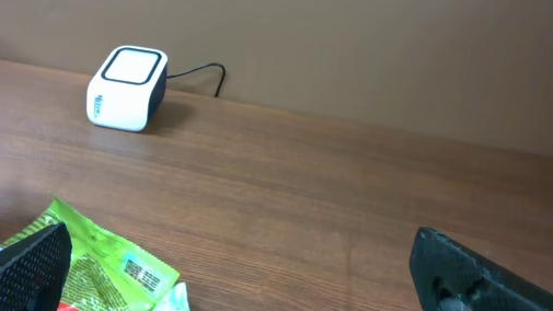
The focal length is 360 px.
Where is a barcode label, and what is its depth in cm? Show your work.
Position in the image: (136, 268)
Edges: (125, 260), (158, 286)
Size in the image = √((158 - 125)² + (286 - 260)²) = 42 px
Actual size ≈ 3.2 cm
Distance from the camera = focal length · actual size / size in the image = 360 · 3.2 / 42 = 27.4 cm
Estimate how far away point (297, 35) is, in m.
0.578
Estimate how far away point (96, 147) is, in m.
0.455
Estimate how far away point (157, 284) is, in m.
0.260
